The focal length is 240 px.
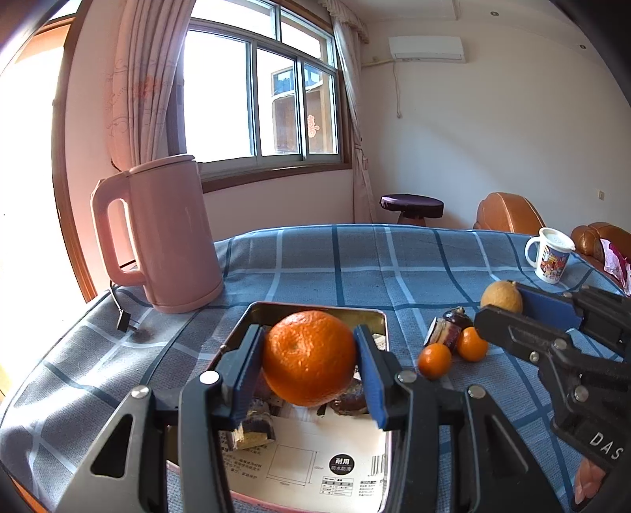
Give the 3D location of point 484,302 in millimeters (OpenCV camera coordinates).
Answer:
(89, 16, 98)

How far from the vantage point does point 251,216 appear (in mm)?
1370

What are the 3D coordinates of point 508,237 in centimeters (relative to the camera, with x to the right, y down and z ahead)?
(46.3, -7.5, 41.2)

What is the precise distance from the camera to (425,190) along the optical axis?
224.4cm

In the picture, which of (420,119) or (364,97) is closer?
(420,119)

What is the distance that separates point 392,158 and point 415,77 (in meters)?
1.008

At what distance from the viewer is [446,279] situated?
375 mm

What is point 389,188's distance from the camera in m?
2.454

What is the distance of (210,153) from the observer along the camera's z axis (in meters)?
1.140

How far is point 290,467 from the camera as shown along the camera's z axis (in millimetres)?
138

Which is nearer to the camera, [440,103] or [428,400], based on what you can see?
[428,400]

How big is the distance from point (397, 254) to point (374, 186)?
236.8 centimetres

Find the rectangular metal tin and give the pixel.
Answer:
[317,308]

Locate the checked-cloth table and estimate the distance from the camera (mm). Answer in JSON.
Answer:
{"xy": [355, 260], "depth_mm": 426}

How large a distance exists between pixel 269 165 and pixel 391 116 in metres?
1.601

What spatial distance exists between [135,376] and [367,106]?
285.7 centimetres

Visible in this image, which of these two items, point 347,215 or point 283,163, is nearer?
point 283,163

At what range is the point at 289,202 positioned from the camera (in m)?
1.625

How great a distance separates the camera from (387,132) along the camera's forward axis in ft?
7.188
